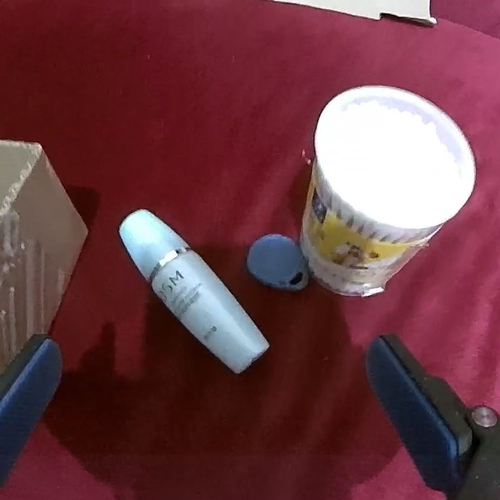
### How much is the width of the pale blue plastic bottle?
The pale blue plastic bottle: about 2.6 cm.

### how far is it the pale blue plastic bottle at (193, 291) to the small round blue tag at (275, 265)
Approximately 4.7 cm.

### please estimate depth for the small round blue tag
Its depth is about 18.2 cm.

